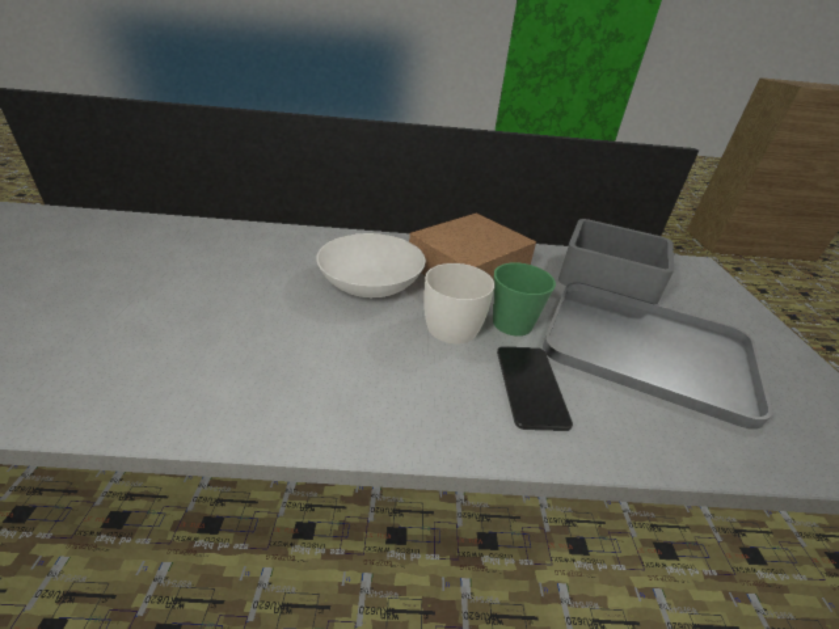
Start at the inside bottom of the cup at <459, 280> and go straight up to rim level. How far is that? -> 7.5 cm
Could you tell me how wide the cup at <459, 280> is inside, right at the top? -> 9.3 cm
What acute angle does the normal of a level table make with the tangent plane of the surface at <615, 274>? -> 0 degrees
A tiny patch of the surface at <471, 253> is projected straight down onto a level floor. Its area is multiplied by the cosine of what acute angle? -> 0 degrees
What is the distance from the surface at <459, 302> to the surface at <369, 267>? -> 25.3 cm
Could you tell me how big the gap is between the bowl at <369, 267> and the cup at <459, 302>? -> 3.6 cm
